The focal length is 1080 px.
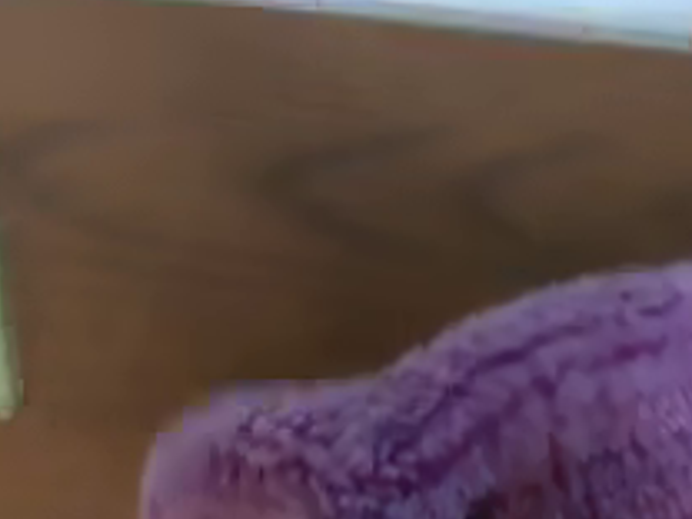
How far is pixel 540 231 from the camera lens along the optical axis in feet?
1.593

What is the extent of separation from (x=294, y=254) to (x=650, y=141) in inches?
7.69

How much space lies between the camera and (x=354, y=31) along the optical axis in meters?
0.514

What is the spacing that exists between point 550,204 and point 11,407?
9.77 inches

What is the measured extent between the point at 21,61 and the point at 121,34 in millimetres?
46

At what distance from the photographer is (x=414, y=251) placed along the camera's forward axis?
46.5cm

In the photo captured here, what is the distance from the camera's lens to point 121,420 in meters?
0.402

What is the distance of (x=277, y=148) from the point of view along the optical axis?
1.550ft

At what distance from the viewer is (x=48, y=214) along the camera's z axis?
1.419ft

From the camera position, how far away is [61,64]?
46.6 cm

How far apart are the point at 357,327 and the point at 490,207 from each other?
0.090 metres

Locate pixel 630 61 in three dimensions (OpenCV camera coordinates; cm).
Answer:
(14.8, -10.3, 54.9)

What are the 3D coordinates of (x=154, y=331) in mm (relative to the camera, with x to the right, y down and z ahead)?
(-73, 27, 421)

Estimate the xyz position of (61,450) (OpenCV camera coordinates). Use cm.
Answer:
(-10.0, 6.7, 39.2)

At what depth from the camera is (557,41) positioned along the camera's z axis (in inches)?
21.45

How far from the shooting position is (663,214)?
50.6 cm
